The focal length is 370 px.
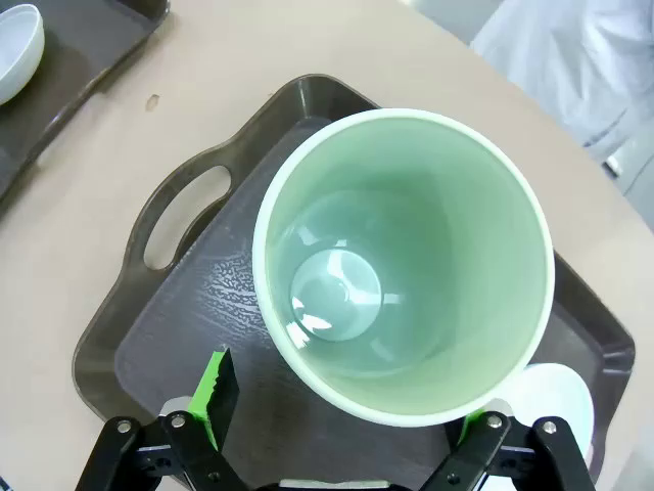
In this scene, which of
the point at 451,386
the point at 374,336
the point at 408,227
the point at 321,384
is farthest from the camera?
the point at 374,336

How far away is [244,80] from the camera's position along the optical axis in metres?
0.276

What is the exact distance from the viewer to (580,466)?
0.066m

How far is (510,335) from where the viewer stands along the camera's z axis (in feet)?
0.345

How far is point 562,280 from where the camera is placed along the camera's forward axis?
0.856 feet

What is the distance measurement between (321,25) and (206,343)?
0.930ft

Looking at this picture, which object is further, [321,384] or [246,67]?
[246,67]

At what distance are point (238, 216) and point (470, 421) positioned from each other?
20.1 cm

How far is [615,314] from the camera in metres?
0.284

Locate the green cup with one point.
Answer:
[404, 266]

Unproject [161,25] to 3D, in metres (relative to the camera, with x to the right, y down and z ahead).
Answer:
(-0.155, -0.212, 0.277)

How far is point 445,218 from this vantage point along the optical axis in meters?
0.143

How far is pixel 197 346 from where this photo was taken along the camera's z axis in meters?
0.234

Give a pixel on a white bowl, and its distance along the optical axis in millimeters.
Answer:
(552, 404), 208 millimeters

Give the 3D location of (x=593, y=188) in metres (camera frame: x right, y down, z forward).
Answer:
(0.267, -0.064, 0.303)

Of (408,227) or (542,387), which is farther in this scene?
(542,387)

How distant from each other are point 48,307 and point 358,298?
0.774 ft

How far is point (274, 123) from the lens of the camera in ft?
0.840

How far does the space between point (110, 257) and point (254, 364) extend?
131 millimetres
